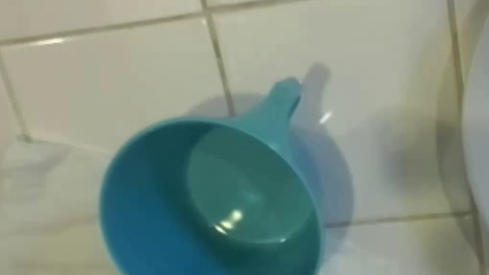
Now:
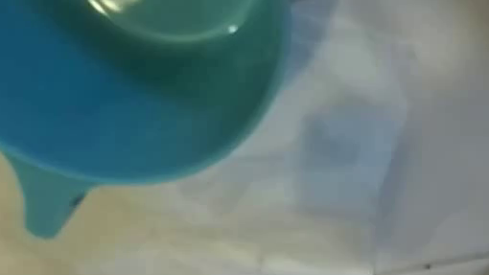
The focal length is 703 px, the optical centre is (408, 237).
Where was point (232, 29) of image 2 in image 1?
[282, 240]
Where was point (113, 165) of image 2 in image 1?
out of view
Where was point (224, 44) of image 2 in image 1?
[277, 248]
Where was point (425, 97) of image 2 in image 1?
out of view
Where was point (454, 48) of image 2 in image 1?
[414, 270]
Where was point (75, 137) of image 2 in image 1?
out of view
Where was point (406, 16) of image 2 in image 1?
[387, 248]
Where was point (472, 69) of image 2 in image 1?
out of view
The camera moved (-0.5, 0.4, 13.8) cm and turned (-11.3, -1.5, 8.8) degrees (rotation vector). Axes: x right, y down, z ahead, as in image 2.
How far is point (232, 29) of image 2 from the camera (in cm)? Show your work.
Match in image 1: (282, 240)
Lens distortion: small
With the camera's turn undone = (282, 240) rotated by (11.3, 1.5, -8.8) degrees = (290, 119)
Disparity in y = 119 − 29 = 90 px
Pixels from centre = 119 − 237 = -118 px
Depth = (focal length × move down − pixels from centre × move ahead) ÷ disparity = (703 × 0.4 − (-118) × 13.8) ÷ 90 = (281.2 − (-1628.4)) ÷ 90 = 1909.6 ÷ 90 = 21.2 cm
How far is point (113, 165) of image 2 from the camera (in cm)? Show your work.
Match in image 1: out of view, so can't triangulate
Depth ≈ 18.1 cm
